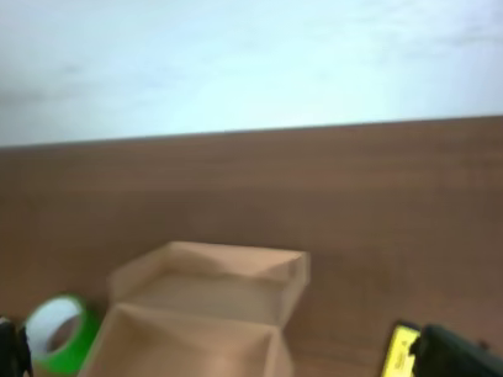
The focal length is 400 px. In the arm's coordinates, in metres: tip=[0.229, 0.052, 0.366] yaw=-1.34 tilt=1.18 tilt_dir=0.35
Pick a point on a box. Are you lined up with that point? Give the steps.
Box: at (190, 357)
Going straight down, the gripper lands: below the image
Gap right in the image ~ -0.143 m
Gap up in the image ~ 0.146 m
Image right, in the arm's axes = (cos(yaw), sin(yaw)) = (cos(-1.34), sin(-1.34)) = (0.229, -0.973)
Image up, in the arm's axes = (-sin(yaw), cos(yaw)) = (0.973, 0.229)
Move = gap right * image right + gap up * image up = -0.143 * (0.229, -0.973) + 0.146 * (0.973, 0.229) = (0.109, 0.173) m
Goal = tip + move = (0.229, 0.052) + (0.109, 0.173) = (0.338, 0.225) m
Length of the move = sqrt(0.109**2 + 0.173**2) = 0.204 m
Lined up (within 0.02 m)? 0.204 >= 0.02, so no
